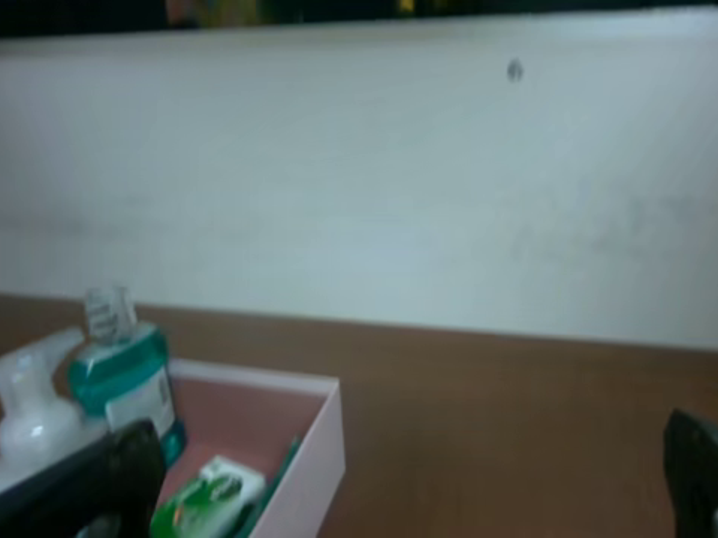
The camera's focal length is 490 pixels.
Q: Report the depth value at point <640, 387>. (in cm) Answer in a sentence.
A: I'd say 51.2cm.
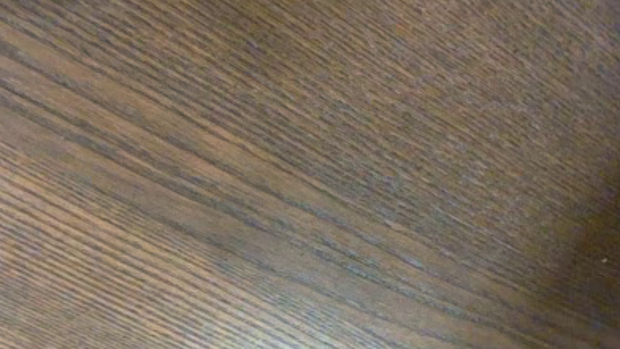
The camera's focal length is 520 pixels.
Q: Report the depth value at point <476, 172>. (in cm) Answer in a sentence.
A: I'd say 16.9cm.
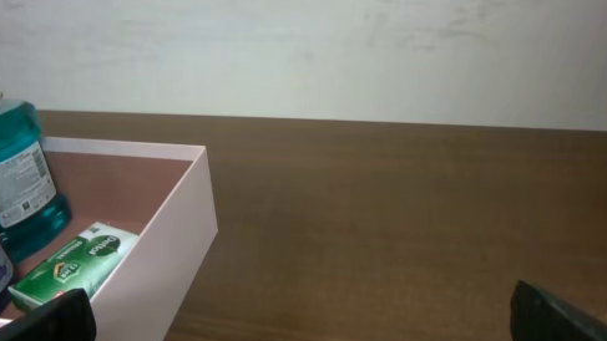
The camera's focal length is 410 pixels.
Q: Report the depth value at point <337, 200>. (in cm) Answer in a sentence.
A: I'd say 43.4cm.
